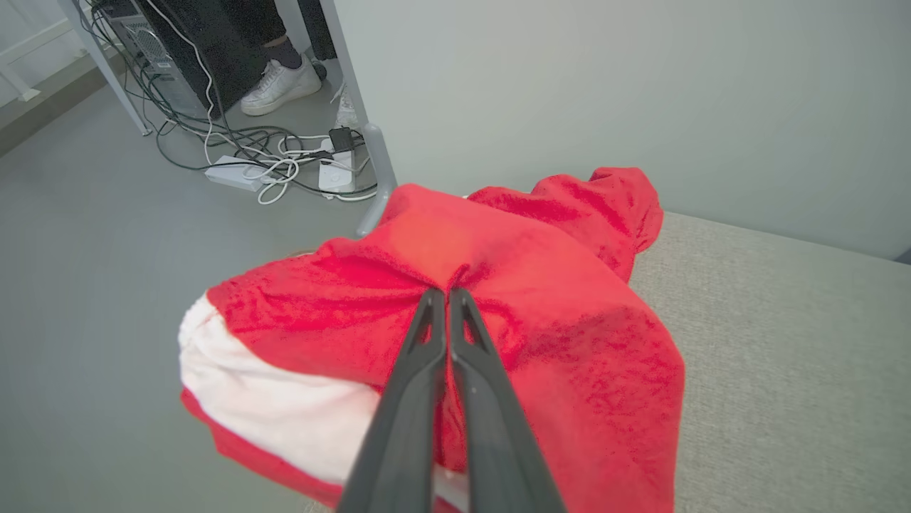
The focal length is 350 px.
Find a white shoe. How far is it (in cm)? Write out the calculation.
Pixel: (286, 84)
Endpoints: (241, 99), (312, 67)
Size in the image = sqrt((312 - 241)^2 + (99 - 67)^2) = 78 px
Actual size ≈ 26.6 cm
Distance from the camera = focal length * actual size / size in the image = 350 * 26.6 / 78 = 119.4 cm
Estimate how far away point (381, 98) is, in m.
0.617
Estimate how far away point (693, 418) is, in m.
0.222
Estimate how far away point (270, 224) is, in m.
0.835
